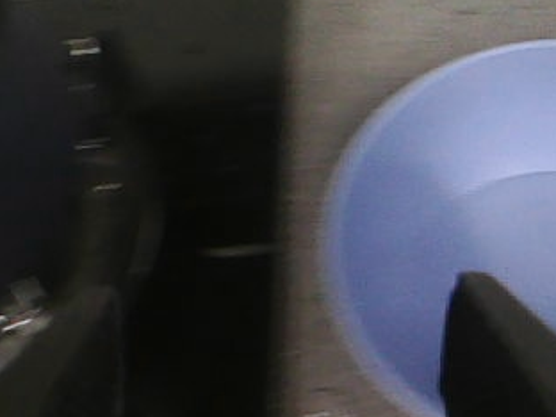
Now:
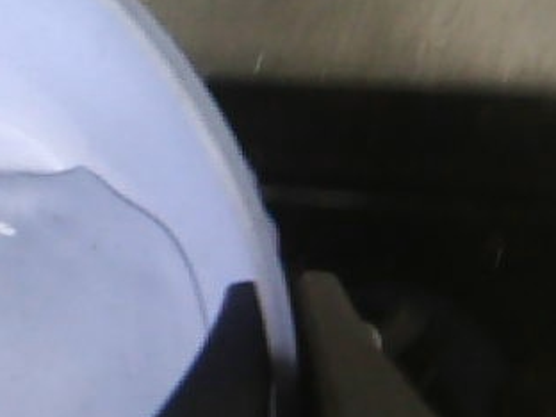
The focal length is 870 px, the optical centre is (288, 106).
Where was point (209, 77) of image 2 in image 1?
[13, 7]
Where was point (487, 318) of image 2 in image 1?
[197, 95]
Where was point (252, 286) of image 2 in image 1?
on the gripper
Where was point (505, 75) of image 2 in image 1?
out of view
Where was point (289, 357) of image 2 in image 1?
on the gripper
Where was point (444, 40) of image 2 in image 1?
out of view
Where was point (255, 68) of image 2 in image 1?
out of view
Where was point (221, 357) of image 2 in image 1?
on the gripper
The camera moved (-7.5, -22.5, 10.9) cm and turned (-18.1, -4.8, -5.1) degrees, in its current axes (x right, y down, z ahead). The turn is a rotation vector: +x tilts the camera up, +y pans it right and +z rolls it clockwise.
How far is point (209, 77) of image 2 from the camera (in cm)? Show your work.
In image 1: (13, 7)
Lens distortion: small
Corrected for the turn = (13, 7) rotated by (18.1, 4.8, 5.1) degrees = (93, -310)
Disparity in y = -310 − 77 = -387 px
Pixels from centre = -310 − 106 = -416 px
Depth = (focal length × move down − pixels from centre × move ahead) / disparity = (870 × (-22.5) − (-416) × 10.9) / (-387) = (-19575 − (-4534.4)) / (-387) = -15040.6 / (-387) = 38.9 cm
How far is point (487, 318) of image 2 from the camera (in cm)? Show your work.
In image 1: (197, 95)
Lens distortion: small
Corrected for the turn = (197, 95) rotated by (18.1, 4.8, 5.1) degrees = (282, -195)
Disparity in y = -195 − 318 = -513 px
Pixels from centre = -195 − 106 = -301 px
Depth = (focal length × move down − pixels from centre × move ahead) / disparity = (870 × (-22.5) − (-301) × 10.9) / (-513) = (-19575 − (-3280.9)) / (-513) = -16294.1 / (-513) = 31.8 cm
